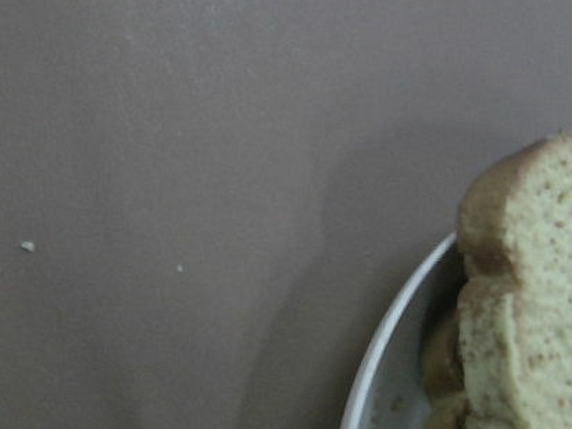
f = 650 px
> which one is more distant point (102, 179) or point (458, 61)
point (458, 61)
> Which one is closer to the lens, point (89, 388) or point (410, 392), in this image?
point (89, 388)
> What's the straight distance from point (410, 392) over to point (196, 163)?
8.7 cm
> How far does the camera sit from point (196, 163)?
16.9 cm
> Depth to point (254, 189), please.
17.4 cm
> How far off is point (289, 338) from whoever took this picture?
17.2 cm
